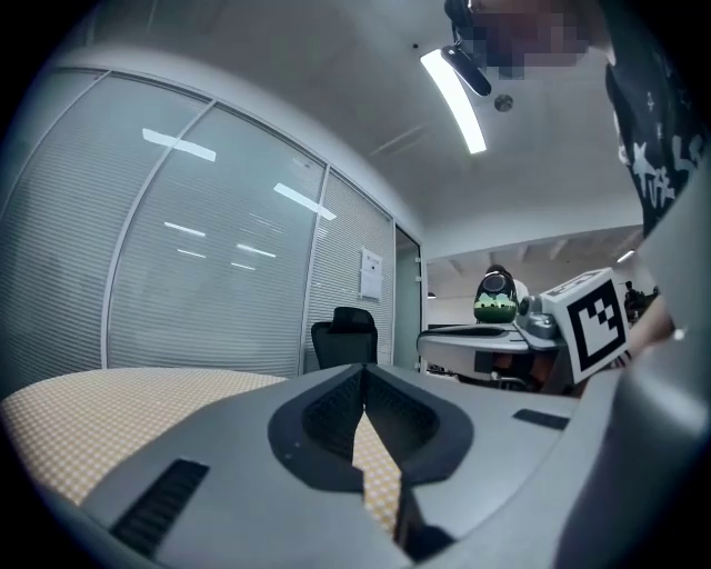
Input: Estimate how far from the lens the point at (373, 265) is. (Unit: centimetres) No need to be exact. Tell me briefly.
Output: 166 centimetres, roughly.
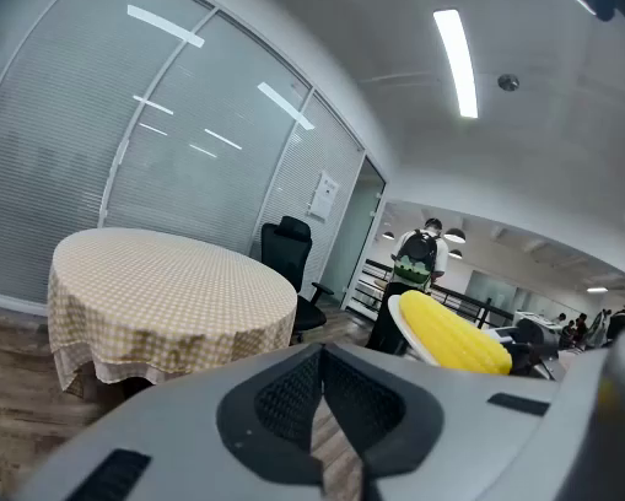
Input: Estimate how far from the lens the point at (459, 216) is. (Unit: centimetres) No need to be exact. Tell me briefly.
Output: 234 centimetres, roughly.
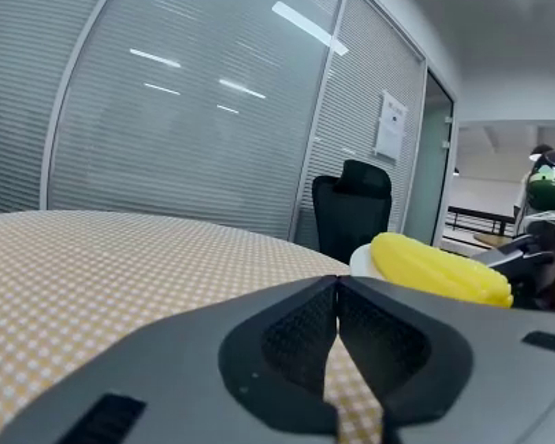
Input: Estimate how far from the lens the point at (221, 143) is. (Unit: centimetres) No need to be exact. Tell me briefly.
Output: 83 centimetres, roughly.
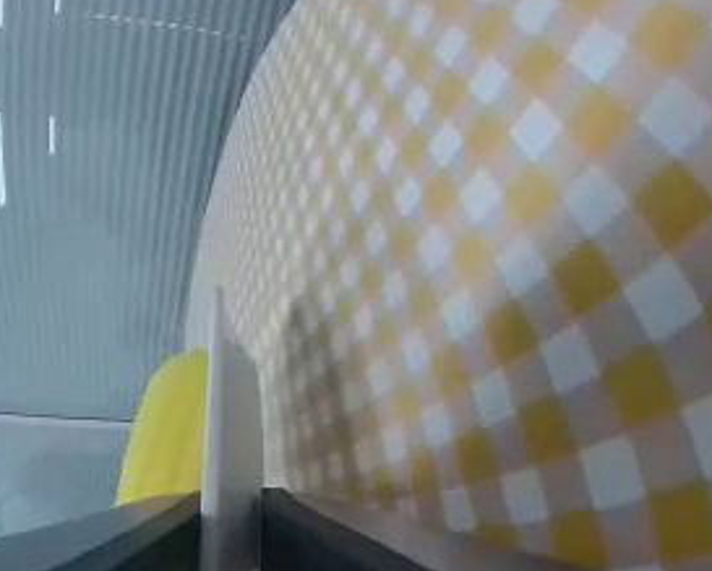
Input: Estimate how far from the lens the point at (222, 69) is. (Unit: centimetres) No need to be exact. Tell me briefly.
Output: 55 centimetres, roughly.
